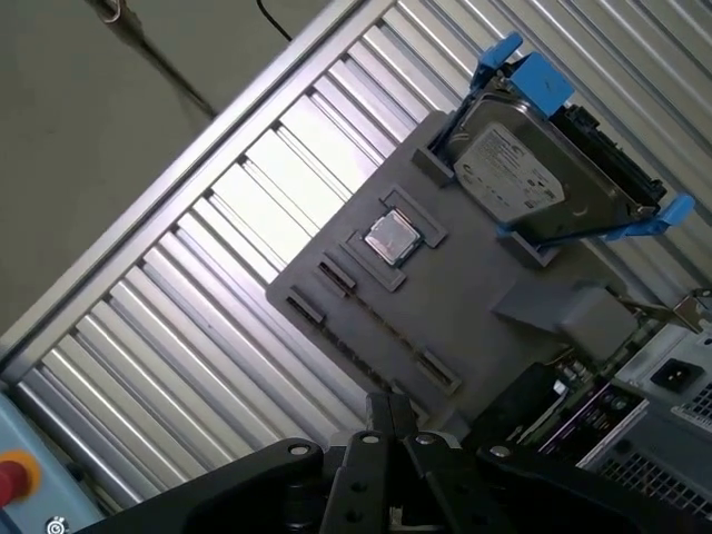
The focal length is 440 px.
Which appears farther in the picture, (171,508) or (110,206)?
(110,206)

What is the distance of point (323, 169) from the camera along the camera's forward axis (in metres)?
0.356

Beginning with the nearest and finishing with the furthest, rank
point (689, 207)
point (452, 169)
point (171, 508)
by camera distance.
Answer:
point (171, 508) → point (689, 207) → point (452, 169)

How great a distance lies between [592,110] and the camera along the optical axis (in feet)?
1.168

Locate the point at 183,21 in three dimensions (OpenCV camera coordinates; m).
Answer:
(-0.443, -0.638, 1.111)

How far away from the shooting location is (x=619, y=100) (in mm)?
356

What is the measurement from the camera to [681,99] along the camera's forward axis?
355mm

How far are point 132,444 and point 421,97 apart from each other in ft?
1.215

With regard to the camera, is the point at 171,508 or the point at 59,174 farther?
the point at 59,174

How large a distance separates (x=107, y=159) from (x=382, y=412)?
122.0 centimetres

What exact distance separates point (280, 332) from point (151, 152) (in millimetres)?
958

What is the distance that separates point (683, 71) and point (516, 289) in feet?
0.748

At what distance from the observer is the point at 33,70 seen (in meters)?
1.113

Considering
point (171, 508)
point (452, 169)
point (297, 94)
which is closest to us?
point (171, 508)

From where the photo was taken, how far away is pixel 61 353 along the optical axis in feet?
1.181

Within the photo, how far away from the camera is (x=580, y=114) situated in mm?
204

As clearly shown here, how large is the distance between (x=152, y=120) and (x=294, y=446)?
1209mm

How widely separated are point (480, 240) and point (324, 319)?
0.139 metres

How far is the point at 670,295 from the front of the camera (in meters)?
0.358

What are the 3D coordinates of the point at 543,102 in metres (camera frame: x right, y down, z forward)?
(0.084, -0.076, 0.197)

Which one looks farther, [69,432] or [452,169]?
[69,432]

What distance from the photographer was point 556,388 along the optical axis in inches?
11.03

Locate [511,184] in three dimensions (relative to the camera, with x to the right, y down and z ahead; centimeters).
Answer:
(9.7, -5.5, 27.5)
